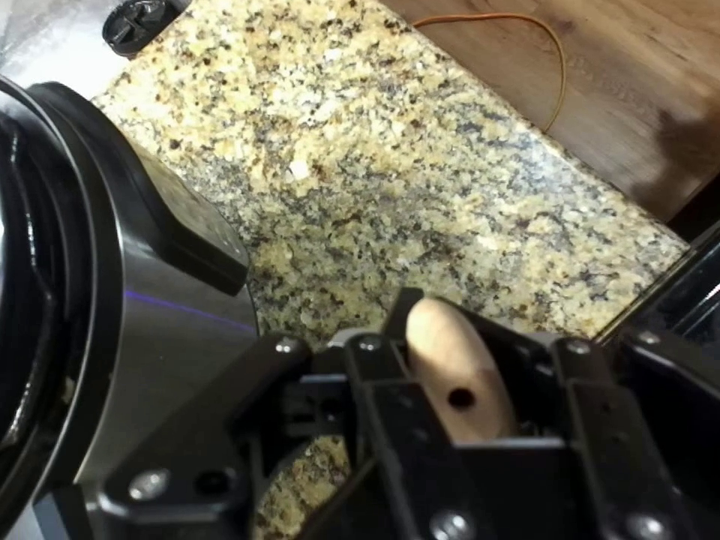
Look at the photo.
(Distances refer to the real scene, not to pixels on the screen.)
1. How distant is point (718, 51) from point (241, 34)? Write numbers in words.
Forty-nine inches.
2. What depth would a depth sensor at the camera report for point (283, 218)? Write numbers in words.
Fifteen inches.
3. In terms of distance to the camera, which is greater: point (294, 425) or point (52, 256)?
Point (52, 256).
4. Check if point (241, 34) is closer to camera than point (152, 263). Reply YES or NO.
NO.
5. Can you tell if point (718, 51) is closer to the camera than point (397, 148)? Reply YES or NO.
NO.
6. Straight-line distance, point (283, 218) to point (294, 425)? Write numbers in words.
Eleven inches.
